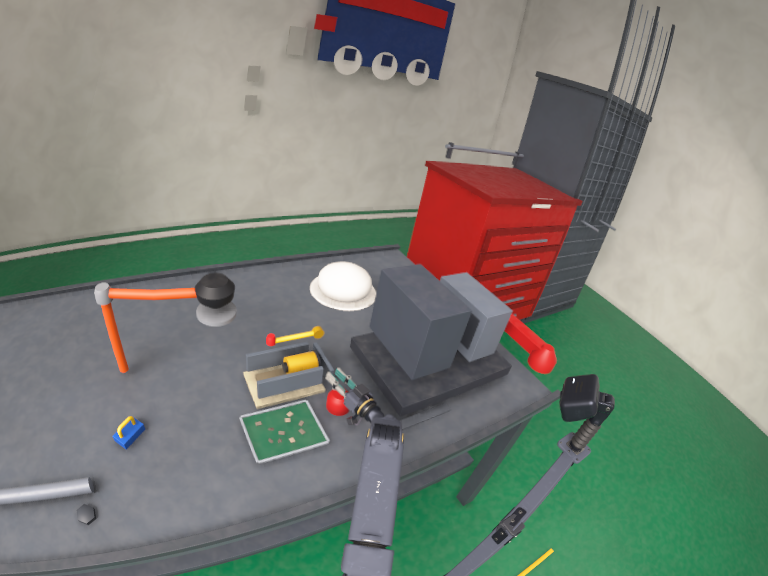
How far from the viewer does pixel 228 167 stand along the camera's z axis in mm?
3827

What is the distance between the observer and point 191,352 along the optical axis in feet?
4.265

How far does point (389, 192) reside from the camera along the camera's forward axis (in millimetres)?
5099

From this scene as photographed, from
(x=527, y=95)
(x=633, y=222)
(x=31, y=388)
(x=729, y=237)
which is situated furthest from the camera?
(x=527, y=95)

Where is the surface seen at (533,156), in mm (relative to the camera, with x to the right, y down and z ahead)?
(1265, -1113, 3072)

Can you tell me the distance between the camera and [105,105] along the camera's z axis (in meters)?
2.781

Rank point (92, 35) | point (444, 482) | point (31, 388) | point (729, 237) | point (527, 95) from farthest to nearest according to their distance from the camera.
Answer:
point (527, 95) → point (729, 237) → point (92, 35) → point (444, 482) → point (31, 388)

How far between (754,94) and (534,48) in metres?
2.989

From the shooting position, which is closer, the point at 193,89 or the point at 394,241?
the point at 193,89

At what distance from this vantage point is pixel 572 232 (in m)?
3.101

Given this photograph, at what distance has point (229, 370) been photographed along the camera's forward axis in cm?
127.5

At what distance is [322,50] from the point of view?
345.0 cm

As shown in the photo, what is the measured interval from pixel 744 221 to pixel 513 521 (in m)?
4.106

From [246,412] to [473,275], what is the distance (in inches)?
72.00

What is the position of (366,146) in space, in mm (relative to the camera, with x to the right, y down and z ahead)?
(-209, -1692, 4540)

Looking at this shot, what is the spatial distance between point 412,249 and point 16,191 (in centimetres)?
390.9

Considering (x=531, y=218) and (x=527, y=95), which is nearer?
(x=531, y=218)

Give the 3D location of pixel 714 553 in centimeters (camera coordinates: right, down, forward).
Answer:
(220.5, 177.1, 155.5)

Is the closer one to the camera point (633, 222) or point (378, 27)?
point (378, 27)

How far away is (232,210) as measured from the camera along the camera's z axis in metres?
4.122

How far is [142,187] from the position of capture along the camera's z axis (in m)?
3.425

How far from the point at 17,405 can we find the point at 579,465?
2.922m

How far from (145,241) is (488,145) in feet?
15.532
